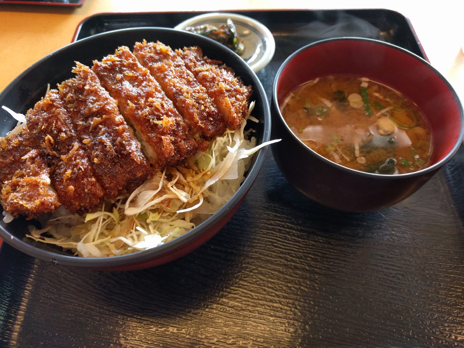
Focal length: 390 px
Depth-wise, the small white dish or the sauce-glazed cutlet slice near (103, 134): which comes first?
The sauce-glazed cutlet slice
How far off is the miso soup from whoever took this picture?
About 25.6 cm
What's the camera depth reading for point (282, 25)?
About 36.1 cm
